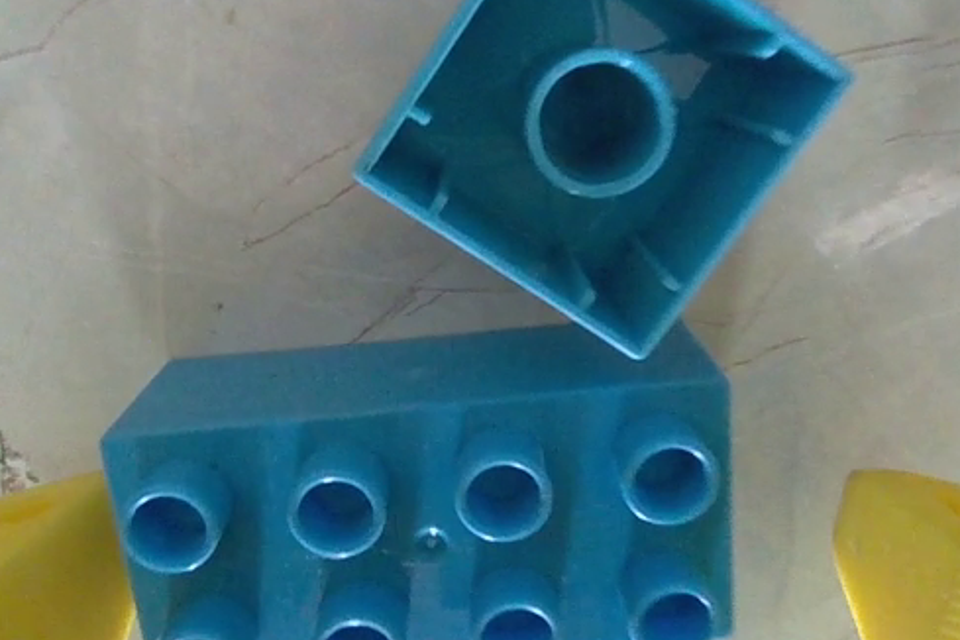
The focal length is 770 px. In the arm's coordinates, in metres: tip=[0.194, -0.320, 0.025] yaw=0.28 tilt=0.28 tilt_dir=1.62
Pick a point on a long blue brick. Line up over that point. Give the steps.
Long blue brick: pixel (417, 521)
Where the gripper would land: (491, 512)
Error right in the picture: about -0.009 m
Error up in the picture: about 0.007 m
Picture right, in the arm's axes = (cos(yaw), sin(yaw)) = (cos(0.28), sin(0.28)) = (0.961, 0.276)
Picture up, in the arm's axes = (-sin(yaw), cos(yaw)) = (-0.276, 0.961)
Move = error right * picture right + error up * picture up = -0.009 * (0.961, 0.276) + 0.007 * (-0.276, 0.961) = (-0.011, 0.004) m
Goal = tip + move = (0.194, -0.320) + (-0.011, 0.004) = (0.183, -0.316) m
Distance to move = sqrt((-0.011)^2 + 0.004^2) = 0.012 m
Lined up to begin with (within 0.02 m)? 0.012 < 0.02, so yes
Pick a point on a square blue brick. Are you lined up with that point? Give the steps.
Square blue brick: pixel (601, 130)
Where the gripper would land: (491, 512)
Error right in the picture: about 0.012 m
Error up in the picture: about 0.045 m
Picture right, in the arm's axes = (cos(yaw), sin(yaw)) = (cos(0.28), sin(0.28)) = (0.961, 0.276)
Picture up, in the arm's axes = (-sin(yaw), cos(yaw)) = (-0.276, 0.961)
Move = error right * picture right + error up * picture up = 0.012 * (0.961, 0.276) + 0.045 * (-0.276, 0.961) = (-0.001, 0.047) m
Goal = tip + move = (0.194, -0.320) + (-0.001, 0.047) = (0.193, -0.273) m
Distance to move = sqrt((-0.001)^2 + 0.047^2) = 0.047 m
Lined up (within 0.02 m)? 0.047 >= 0.02, so no
